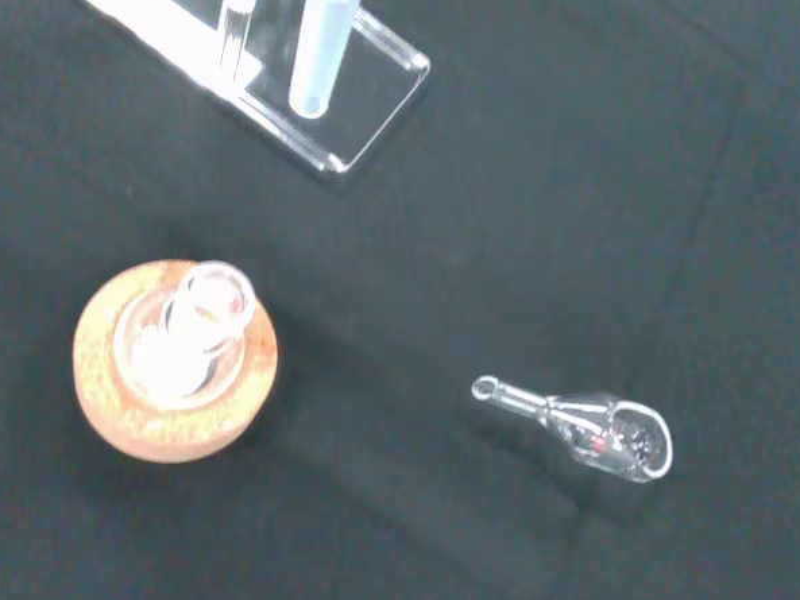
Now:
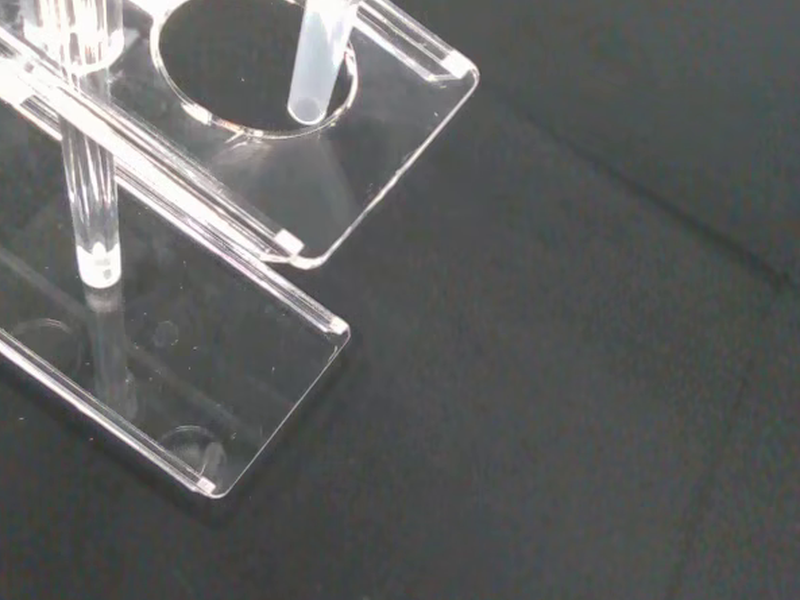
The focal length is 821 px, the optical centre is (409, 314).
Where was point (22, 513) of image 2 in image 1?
[201, 170]
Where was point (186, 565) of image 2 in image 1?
[323, 217]
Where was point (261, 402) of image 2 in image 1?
[363, 113]
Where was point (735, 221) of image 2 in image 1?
[714, 16]
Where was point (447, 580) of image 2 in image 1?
[510, 245]
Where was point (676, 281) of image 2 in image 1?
[670, 55]
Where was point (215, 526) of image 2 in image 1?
[340, 194]
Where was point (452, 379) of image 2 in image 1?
[504, 111]
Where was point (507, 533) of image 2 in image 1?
[552, 218]
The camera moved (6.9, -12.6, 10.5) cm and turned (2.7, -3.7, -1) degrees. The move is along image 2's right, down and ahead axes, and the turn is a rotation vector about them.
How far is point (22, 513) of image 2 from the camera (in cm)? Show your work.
Same point in image 1: (201, 170)
Lens distortion: small
With the camera's turn undone = (201, 170) rotated by (-2.7, 3.7, 1) degrees = (260, 208)
Disparity in y = 208 - 513 = -305 px
Pixels from centre = 208 - 314 = -106 px
Depth = (focal length × move down - pixels from centre × move ahead) / disparity = (821 × (-12.6) - (-106) × 10.5) / (-305) = (-10344.6 - (-1113)) / (-305) = -9231.6 / (-305) = 30.3 cm
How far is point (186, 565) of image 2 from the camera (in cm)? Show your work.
Same point in image 1: (323, 217)
Lens distortion: small
With the camera's turn undone = (323, 217) rotated by (-2.7, 3.7, 1) degrees = (378, 255)
Disparity in y = 255 - 565 = -310 px
Pixels from centre = 255 - 314 = -59 px
Depth = (focal length × move down - pixels from centre × move ahead) / disparity = (821 × (-12.6) - (-59) × 10.5) / (-310) = (-10344.6 - (-619.5)) / (-310) = -9725.1 / (-310) = 31.4 cm
